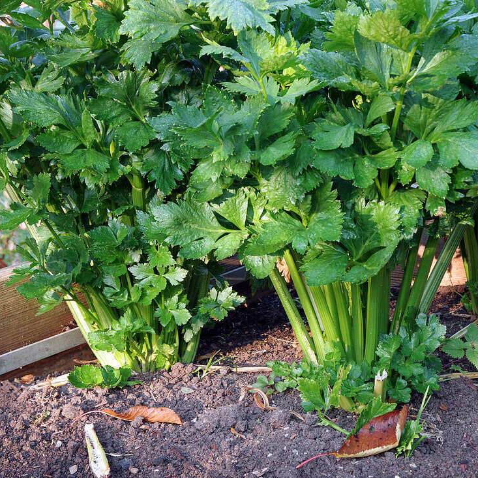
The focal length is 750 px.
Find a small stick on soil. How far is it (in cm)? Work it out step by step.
Position in the image: (235, 369)
Opposite edges: (195, 366), (271, 370)
Span in the image = sqrt((271 - 195)^2 + (370 - 366)^2) = 76 px
True span: about 9.5 cm
Distance from the camera = focal length * true span / span in the image = 750 * 9.5 / 76 = 93.8 cm
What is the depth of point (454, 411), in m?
0.837
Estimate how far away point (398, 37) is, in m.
0.667
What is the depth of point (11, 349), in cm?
93.6
